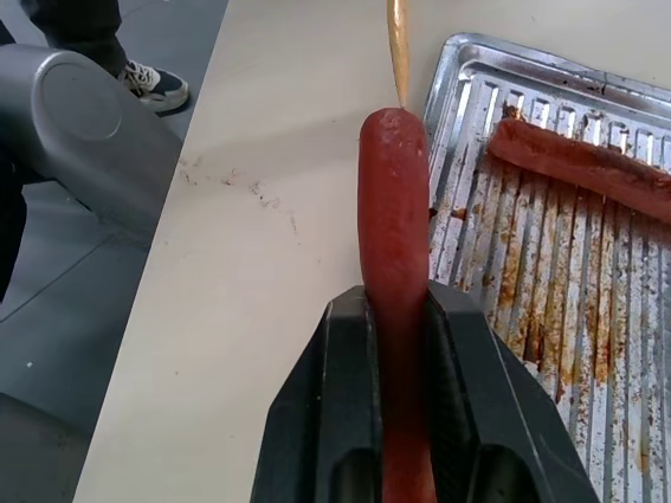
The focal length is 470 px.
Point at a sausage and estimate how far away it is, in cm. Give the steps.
Location: (589, 166)
Endpoints: (598, 191), (613, 151)
Span in the image = √((613 − 598)² + (191 − 151)²) = 43 px
Actual span ≈ 1.7 cm
Distance = focal length × actual span / span in the image = 470 × 1.7 / 43 = 18.6 cm
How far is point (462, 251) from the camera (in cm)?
19.0
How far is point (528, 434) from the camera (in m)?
0.06
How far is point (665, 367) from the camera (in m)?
0.18
